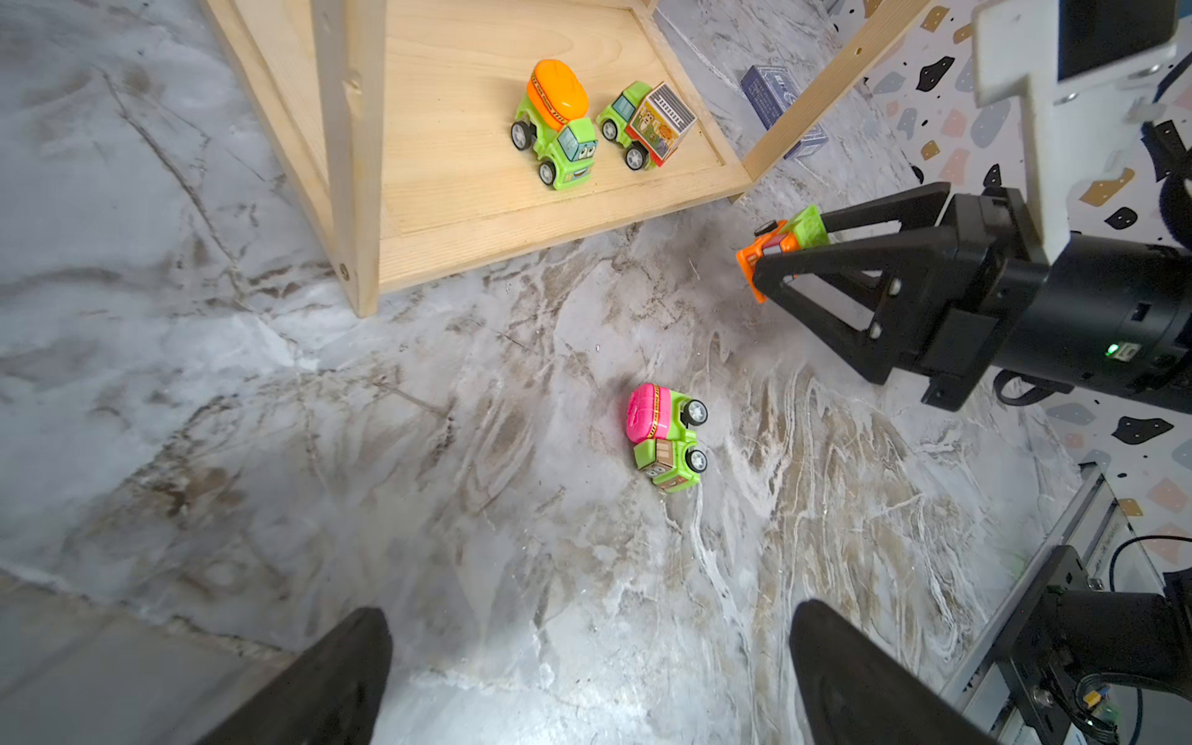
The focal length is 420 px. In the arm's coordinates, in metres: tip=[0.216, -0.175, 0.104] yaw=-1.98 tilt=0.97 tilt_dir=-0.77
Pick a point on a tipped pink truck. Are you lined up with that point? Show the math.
Tipped pink truck: pixel (663, 437)
Where the gripper would land if it went straight down: (483, 606)
Offset right in the picture ~ 0.077 m
Offset up in the picture ~ 0.071 m
Picture right, in the arm's axes = (cos(yaw), sin(yaw)) = (cos(-1.98), sin(-1.98)) = (-0.398, -0.917)
Picture up, in the arm's axes = (-sin(yaw), cos(yaw)) = (0.917, -0.398)
Move = offset right * picture right + offset up * picture up = 0.077 * (-0.398, -0.917) + 0.071 * (0.917, -0.398) = (0.034, -0.099) m
New position = tip + move = (0.216, -0.175) + (0.034, -0.099) = (0.250, -0.274) m
Distance to move = sqrt(0.034**2 + (-0.099)**2) = 0.105 m
Lined up (within 0.02 m)? 0.105 >= 0.02, so no
